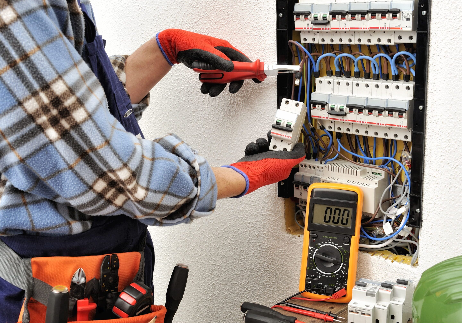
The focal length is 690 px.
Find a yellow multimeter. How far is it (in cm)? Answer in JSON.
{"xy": [331, 240], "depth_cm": 110.8}
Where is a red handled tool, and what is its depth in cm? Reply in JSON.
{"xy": [240, 71], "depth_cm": 114.3}
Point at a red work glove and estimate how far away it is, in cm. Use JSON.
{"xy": [202, 52], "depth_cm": 111.5}
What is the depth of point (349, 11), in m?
1.06
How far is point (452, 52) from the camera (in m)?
0.99
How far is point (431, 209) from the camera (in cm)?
105.9
